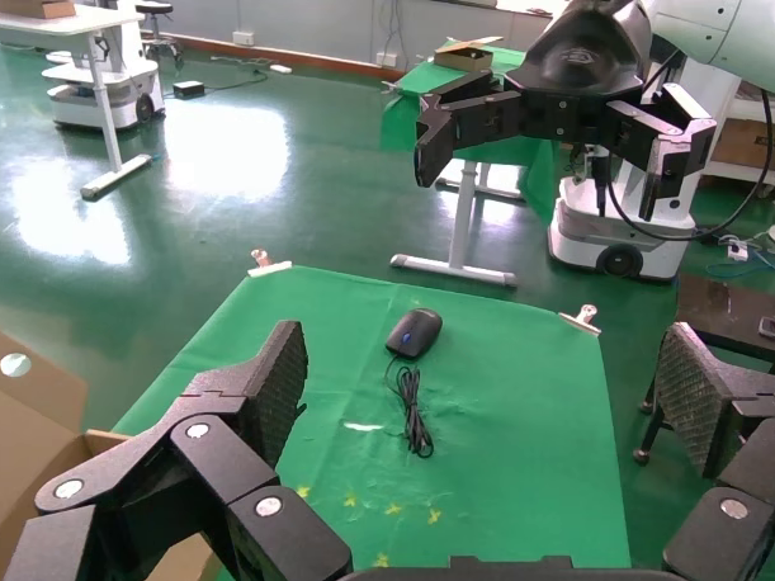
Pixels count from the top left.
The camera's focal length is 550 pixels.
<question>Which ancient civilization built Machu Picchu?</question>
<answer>The Inca</answer>
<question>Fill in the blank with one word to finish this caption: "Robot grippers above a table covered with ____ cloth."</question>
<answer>Green</answer>
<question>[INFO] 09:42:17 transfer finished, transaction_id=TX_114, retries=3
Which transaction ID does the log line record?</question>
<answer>TX_114</answer>
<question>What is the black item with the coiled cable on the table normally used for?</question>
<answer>It is used to move the pointer and click on things on a computer.</answer>
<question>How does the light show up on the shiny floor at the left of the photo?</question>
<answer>As bright white reflections</answer>
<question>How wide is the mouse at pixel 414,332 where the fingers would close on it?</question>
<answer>0.063 m</answer>
